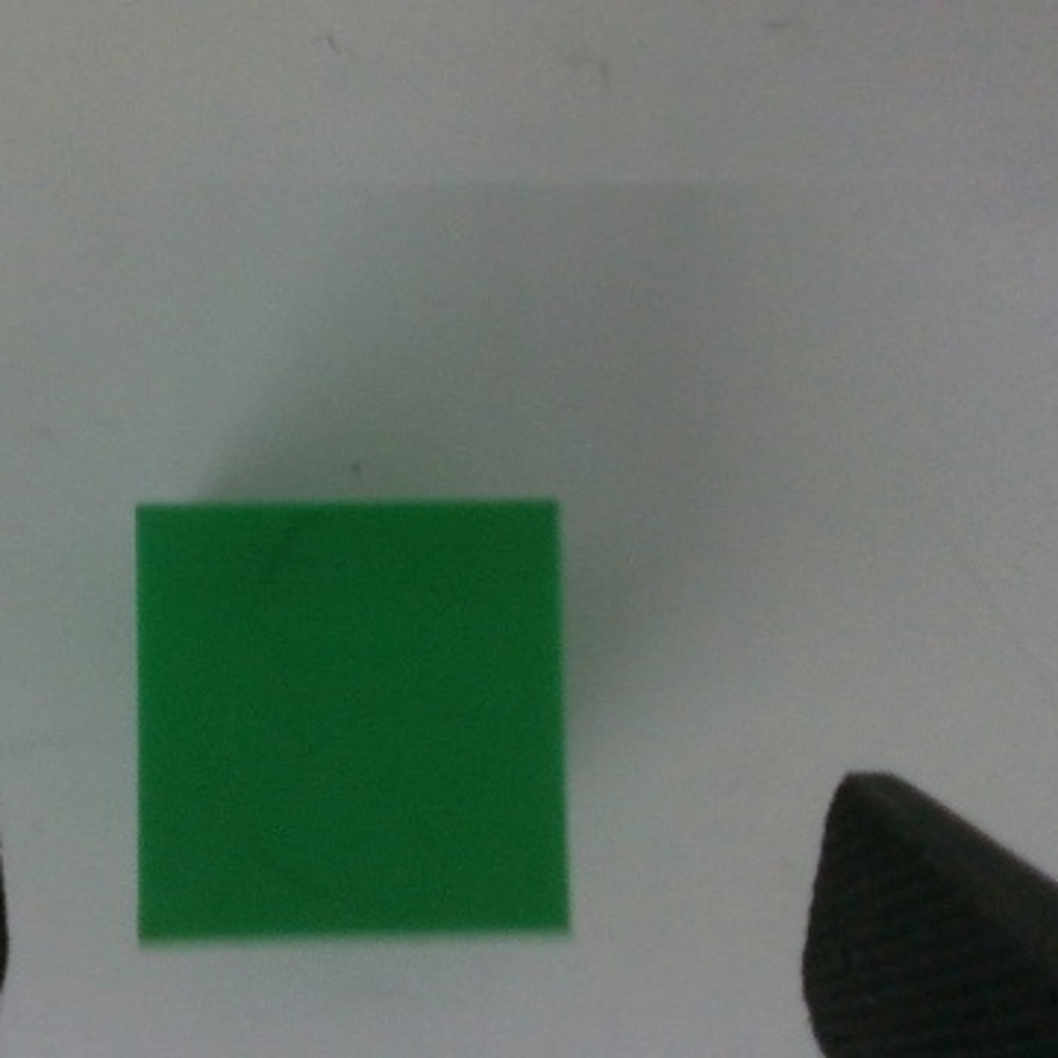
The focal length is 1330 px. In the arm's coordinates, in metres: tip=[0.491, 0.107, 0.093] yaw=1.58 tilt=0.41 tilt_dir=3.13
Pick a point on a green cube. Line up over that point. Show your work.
Green cube: at (348, 621)
Where the gripper would land: (387, 816)
Gap right in the image: about -0.005 m
Gap up in the image: about 0.023 m
Image right, in the arm's axes = (cos(yaw), sin(yaw)) = (cos(1.58), sin(1.58)) = (-0.009, 1.000)
Image up, in the arm's axes = (-sin(yaw), cos(yaw)) = (-1.000, -0.009)
Move = gap right * image right + gap up * image up = -0.005 * (-0.009, 1.000) + 0.023 * (-1.000, -0.009) = (-0.023, -0.005) m
Goal = tip + move = (0.491, 0.107) + (-0.023, -0.005) = (0.468, 0.102) m
Distance to move = sqrt((-0.023)^2 + (-0.005)^2) = 0.024 m
Already lined up (within 0.02 m)? 0.024 >= 0.02, so no
